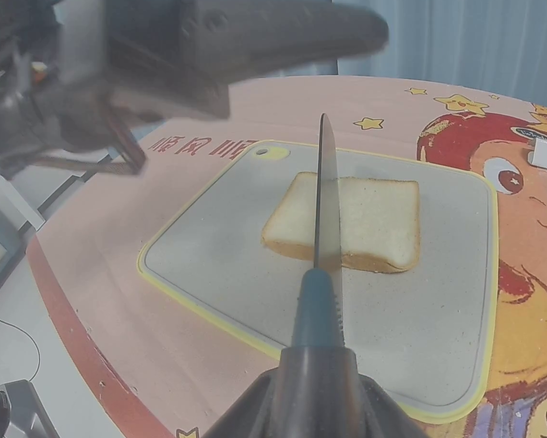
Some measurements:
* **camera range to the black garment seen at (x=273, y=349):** Not in frame.
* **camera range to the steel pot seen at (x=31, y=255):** Steel pot not found.
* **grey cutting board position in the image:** (x=224, y=263)
